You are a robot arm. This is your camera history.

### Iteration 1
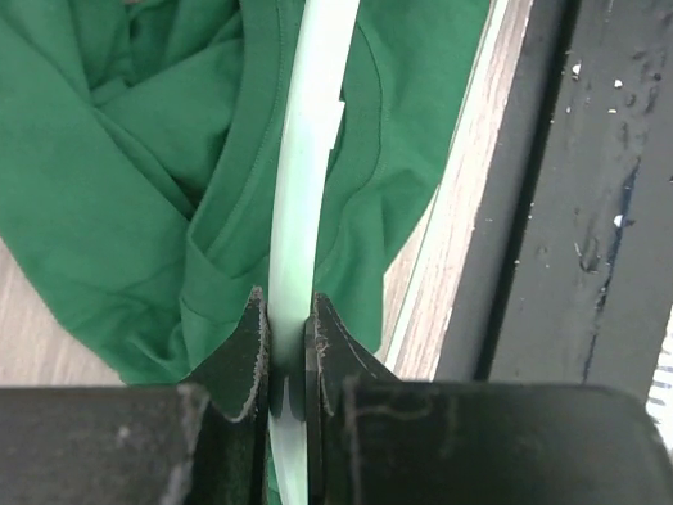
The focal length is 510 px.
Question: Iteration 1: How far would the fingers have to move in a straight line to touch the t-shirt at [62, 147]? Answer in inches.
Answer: ~6.5in.


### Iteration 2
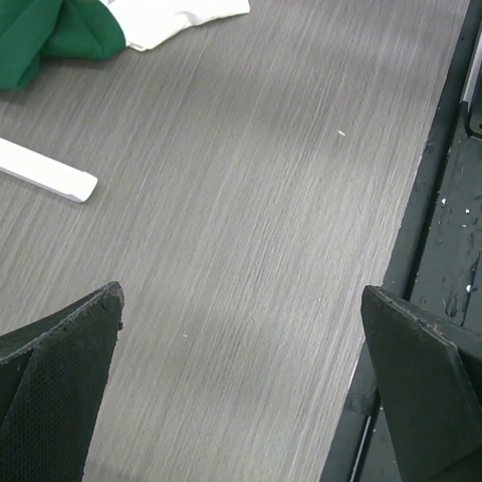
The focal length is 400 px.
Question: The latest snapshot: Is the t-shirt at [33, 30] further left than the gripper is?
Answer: Yes.

